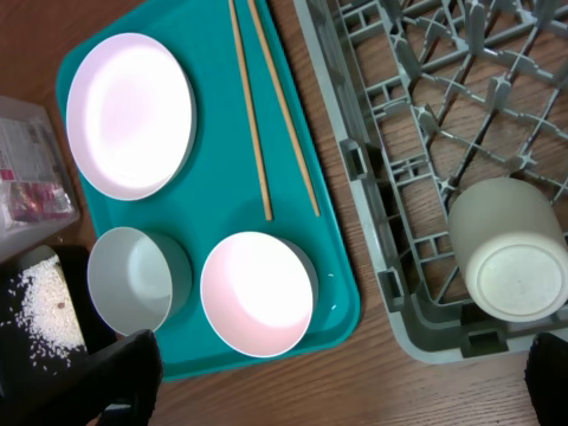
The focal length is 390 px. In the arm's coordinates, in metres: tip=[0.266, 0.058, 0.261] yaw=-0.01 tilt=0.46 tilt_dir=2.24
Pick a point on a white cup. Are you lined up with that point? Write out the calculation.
White cup: pixel (511, 250)
Spot straight below the gripper: (431, 229)
Gap right in the picture ≈ 0.053 m
Gap up in the picture ≈ 0.007 m (measured in the arm's xy plane; from this camera angle, the point appears below the landing spot)
Picture right, in the arm's axes = (cos(yaw), sin(yaw)) = (cos(-0.01), sin(-0.01)) = (1.000, -0.010)
Picture up, in the arm's axes = (-sin(yaw), cos(yaw)) = (0.010, 1.000)
Move = gap right · picture right + gap up · picture up = 0.053 · (1.000, -0.010) + 0.007 · (0.010, 1.000) = (0.053, 0.006) m
New position = tip + move = (0.266, 0.058) + (0.053, 0.006) = (0.319, 0.064) m
Length of the move = √(0.053² + 0.006²) = 0.053 m
Lined up (within 0.02 m)? 0.053 ≥ 0.02, so no
